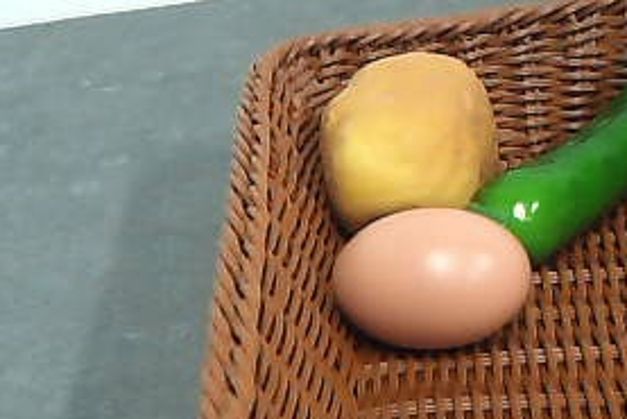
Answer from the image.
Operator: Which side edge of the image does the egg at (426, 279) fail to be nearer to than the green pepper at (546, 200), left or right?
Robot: Right.
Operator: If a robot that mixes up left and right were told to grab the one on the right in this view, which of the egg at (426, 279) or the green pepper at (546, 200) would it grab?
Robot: The egg.
